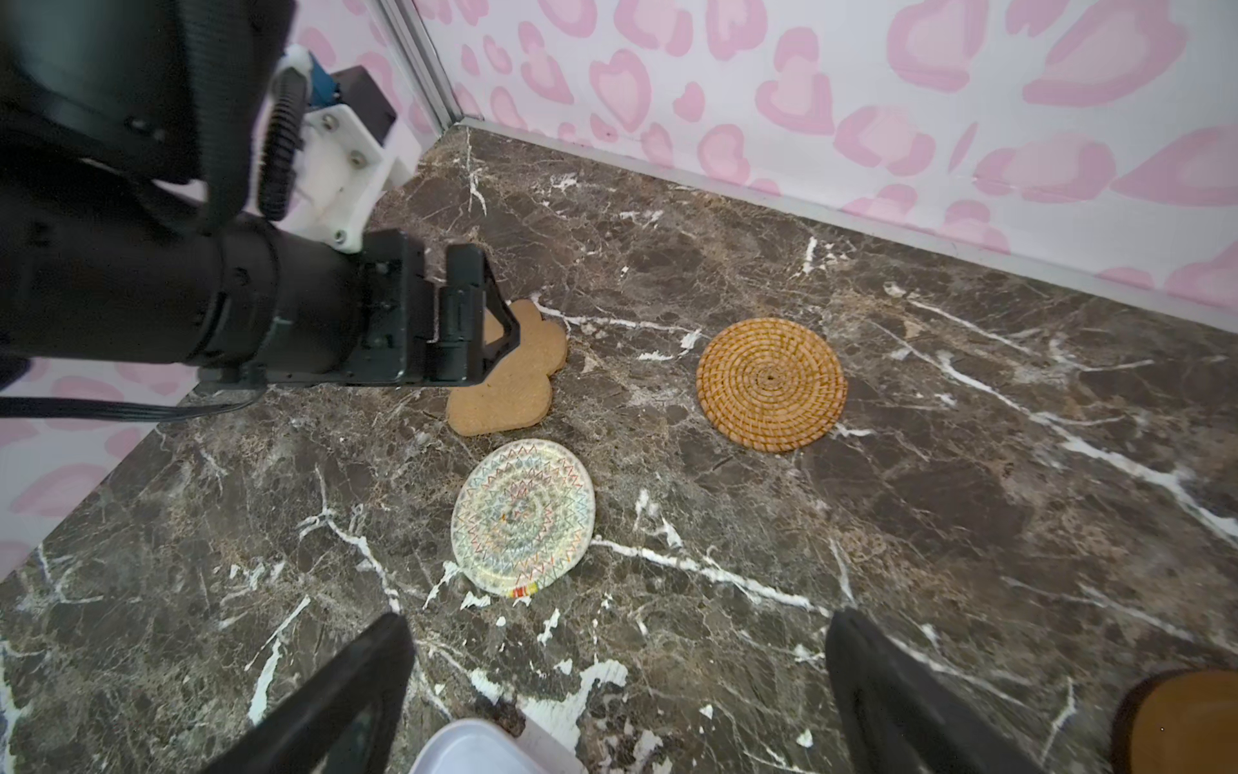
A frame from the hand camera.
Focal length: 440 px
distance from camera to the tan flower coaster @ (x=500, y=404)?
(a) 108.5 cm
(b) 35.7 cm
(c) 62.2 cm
b
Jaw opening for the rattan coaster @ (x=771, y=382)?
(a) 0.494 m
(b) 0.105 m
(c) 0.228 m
b
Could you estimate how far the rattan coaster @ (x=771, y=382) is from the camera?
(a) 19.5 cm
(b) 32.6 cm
b
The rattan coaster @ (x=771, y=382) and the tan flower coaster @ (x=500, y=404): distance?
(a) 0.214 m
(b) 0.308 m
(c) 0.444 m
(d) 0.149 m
a
